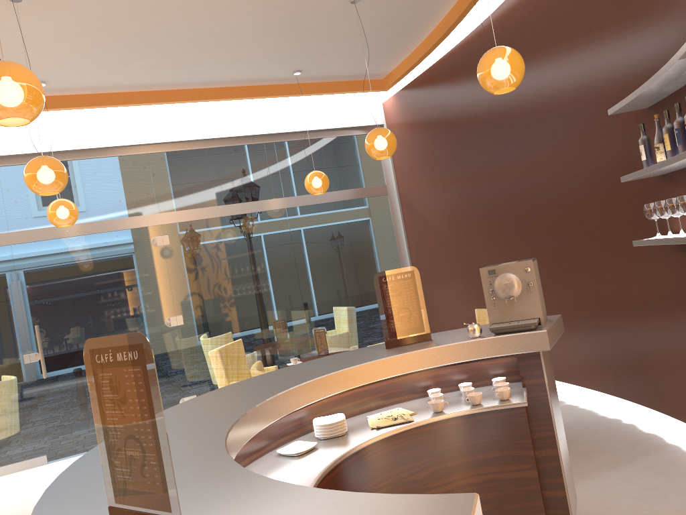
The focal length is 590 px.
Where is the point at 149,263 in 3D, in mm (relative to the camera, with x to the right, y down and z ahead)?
(-2359, 78, 7251)

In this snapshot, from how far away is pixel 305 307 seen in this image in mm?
7937

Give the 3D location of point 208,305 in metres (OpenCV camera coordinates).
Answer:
(-1.69, 0.60, 7.47)

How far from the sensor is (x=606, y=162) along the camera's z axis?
14.9ft

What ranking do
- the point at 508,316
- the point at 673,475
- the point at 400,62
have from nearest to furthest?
the point at 508,316 < the point at 673,475 < the point at 400,62

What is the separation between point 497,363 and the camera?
313cm

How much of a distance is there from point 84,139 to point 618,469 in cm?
641

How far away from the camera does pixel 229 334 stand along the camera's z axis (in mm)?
7536

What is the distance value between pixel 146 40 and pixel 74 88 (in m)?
1.39

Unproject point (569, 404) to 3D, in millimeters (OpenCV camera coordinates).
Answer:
(2040, 1327, 5360)

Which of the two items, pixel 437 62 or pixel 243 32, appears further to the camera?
pixel 437 62

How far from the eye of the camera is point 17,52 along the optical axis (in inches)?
211

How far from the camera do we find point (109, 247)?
7.10m

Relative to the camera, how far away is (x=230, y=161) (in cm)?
773

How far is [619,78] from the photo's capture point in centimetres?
415

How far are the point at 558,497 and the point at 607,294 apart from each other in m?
2.38

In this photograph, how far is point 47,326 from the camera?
678 centimetres

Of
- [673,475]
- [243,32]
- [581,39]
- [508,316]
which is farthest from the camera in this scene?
[243,32]

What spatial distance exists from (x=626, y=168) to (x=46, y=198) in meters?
6.07

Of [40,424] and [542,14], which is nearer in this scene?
[542,14]

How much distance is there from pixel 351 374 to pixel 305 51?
471 centimetres

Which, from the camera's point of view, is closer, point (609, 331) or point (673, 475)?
point (673, 475)

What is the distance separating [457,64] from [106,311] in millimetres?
4970
